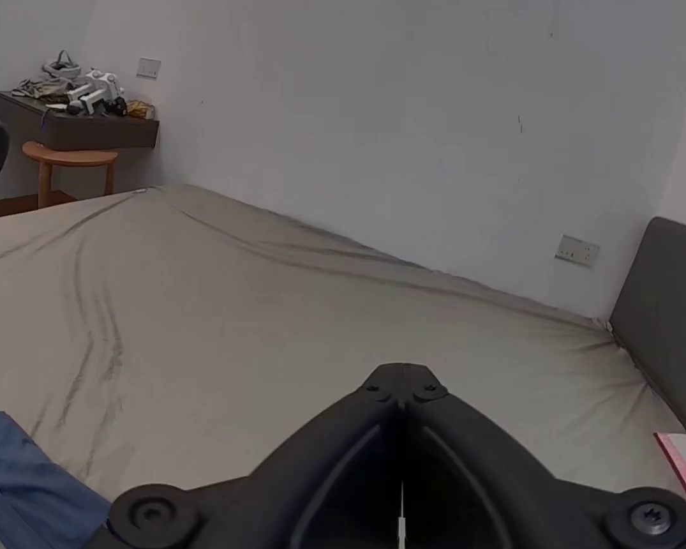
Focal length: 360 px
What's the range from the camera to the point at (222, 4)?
Somewhere near 130.5 centimetres.
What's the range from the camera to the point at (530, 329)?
Somewhere near 107.6 centimetres.
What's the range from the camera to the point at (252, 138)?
Somewhere near 145.8 centimetres.
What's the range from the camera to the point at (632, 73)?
Somewhere near 91.6 centimetres.
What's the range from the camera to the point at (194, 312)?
Somewhere near 77.0 centimetres.
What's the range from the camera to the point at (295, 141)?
Somewhere near 140.6 centimetres.
